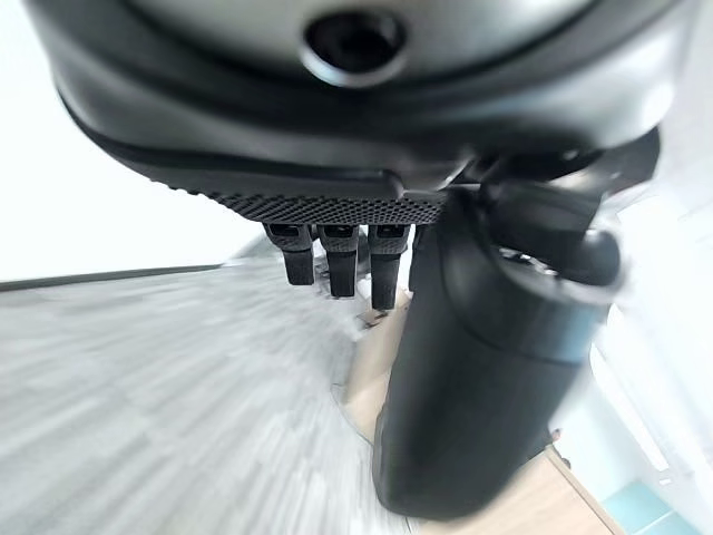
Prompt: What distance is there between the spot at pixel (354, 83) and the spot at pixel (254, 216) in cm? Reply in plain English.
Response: The actual distance between the spot at pixel (354, 83) and the spot at pixel (254, 216) is close to 5.1 cm.

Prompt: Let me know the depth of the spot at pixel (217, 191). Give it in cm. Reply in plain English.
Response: Relative to the camera, the spot at pixel (217, 191) sits at a depth of 6.8 cm.

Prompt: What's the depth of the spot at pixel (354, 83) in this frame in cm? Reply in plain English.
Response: The camera sees the spot at pixel (354, 83) at a depth of 4.6 cm.

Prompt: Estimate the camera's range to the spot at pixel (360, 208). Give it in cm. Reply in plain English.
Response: Seen from the camera, the spot at pixel (360, 208) lies at a depth of 8.0 cm.

